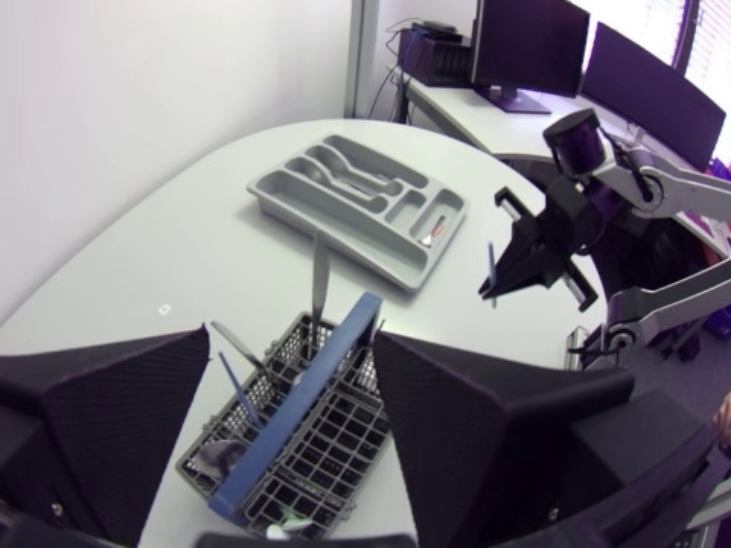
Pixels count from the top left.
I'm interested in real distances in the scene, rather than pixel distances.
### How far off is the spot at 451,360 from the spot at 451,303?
19.8 in

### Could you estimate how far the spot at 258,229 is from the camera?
23.9 in

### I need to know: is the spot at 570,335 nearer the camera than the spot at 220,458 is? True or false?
False

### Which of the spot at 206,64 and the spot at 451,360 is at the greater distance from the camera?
The spot at 206,64

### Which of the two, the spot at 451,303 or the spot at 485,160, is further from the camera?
The spot at 485,160

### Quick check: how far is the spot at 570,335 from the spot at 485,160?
21.5 in

